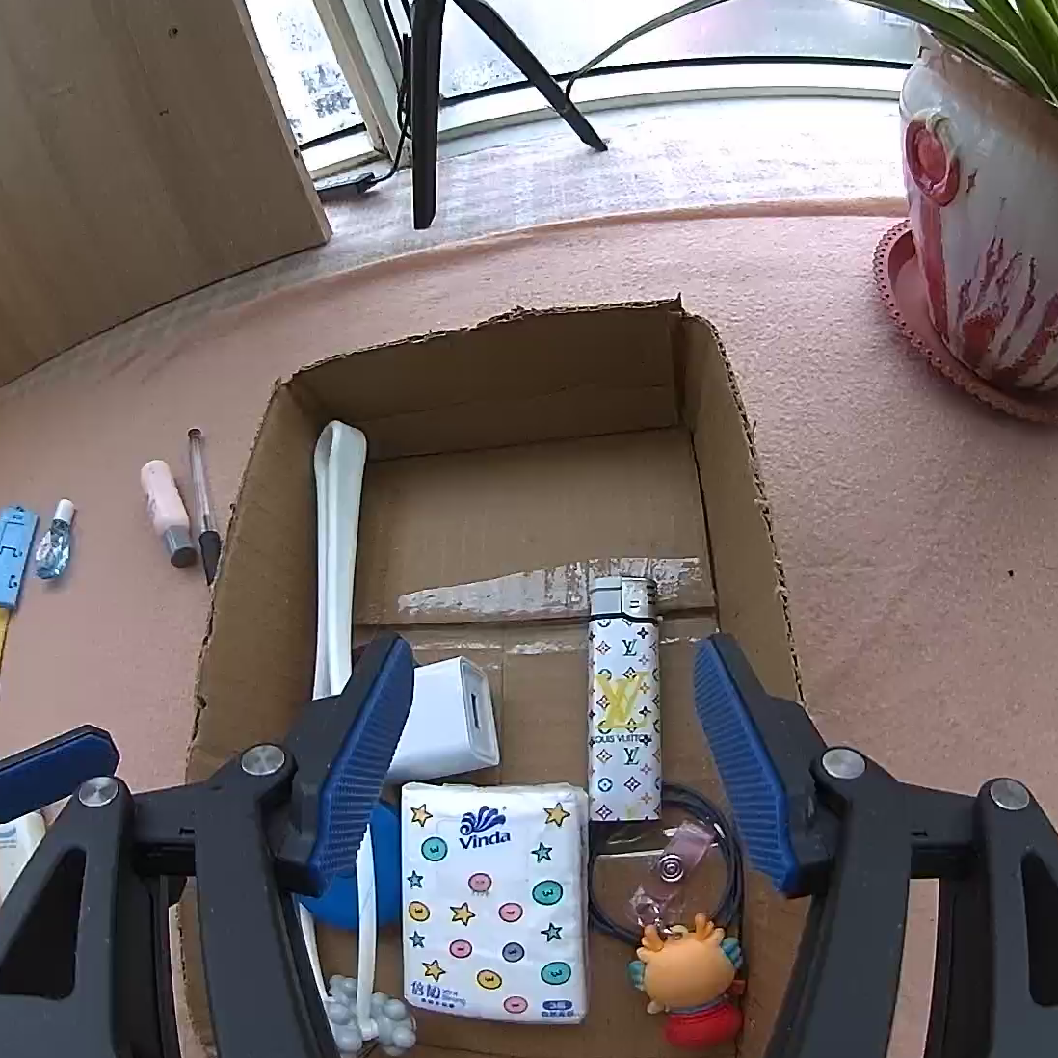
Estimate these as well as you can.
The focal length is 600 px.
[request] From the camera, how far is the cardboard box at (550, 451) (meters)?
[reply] 0.247 meters
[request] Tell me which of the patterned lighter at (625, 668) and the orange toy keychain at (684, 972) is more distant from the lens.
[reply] the patterned lighter
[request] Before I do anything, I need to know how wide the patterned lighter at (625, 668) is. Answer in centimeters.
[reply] 2.2 centimeters
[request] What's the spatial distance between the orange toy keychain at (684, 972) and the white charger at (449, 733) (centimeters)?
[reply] 10.1 centimeters
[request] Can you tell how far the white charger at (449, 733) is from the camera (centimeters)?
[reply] 16.7 centimeters
